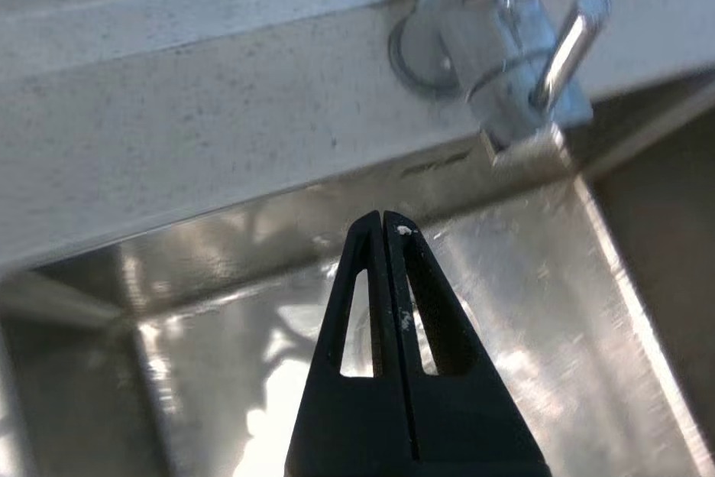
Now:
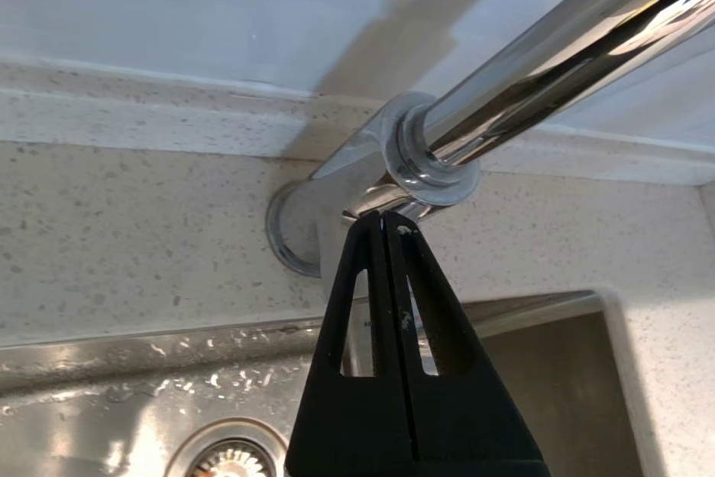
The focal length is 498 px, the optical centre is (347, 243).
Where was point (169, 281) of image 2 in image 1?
[323, 129]
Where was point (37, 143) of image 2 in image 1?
[189, 42]
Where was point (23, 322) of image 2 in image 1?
[224, 183]
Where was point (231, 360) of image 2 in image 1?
hidden
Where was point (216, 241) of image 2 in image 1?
[352, 87]
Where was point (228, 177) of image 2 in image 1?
[345, 30]
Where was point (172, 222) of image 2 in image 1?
[311, 80]
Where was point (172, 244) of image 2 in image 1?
[316, 99]
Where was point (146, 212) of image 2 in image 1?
[287, 76]
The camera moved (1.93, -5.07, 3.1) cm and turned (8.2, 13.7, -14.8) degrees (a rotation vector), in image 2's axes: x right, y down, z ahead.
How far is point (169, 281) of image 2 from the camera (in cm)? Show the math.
Match in image 1: (323, 129)
Lens distortion: small
With the camera's turn undone = (323, 129) rotated by (-8.2, -13.7, 14.8) degrees = (225, 181)
Disparity in y = 181 - 281 = -100 px
Pixels from centre = 181 - 243 = -62 px
Depth = (focal length * move down - pixels from centre * move ahead) / disparity = (498 * (-5.07) - (-62) * 3.1) / (-100) = (-2524.86 - (-192.2)) / (-100) = -2332.66 / (-100) = 23.3 cm
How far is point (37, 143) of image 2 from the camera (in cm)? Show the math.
Match in image 1: (189, 42)
Lens distortion: small
With the camera's turn undone = (189, 42) rotated by (-8.2, -13.7, 14.8) degrees = (112, 55)
Disparity in y = 55 - 143 = -88 px
Pixels from centre = 55 - 243 = -188 px
Depth = (focal length * move down - pixels from centre * move ahead) / disparity = (498 * (-5.07) - (-188) * 3.1) / (-88) = (-2524.86 - (-582.8)) / (-88) = -1942.06 / (-88) = 22.1 cm
